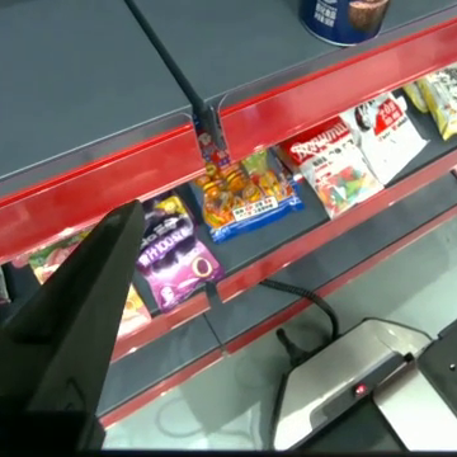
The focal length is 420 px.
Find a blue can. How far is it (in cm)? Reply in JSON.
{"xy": [343, 20], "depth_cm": 29.2}
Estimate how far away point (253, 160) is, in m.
0.713
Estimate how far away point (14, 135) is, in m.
0.247
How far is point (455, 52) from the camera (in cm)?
36.1
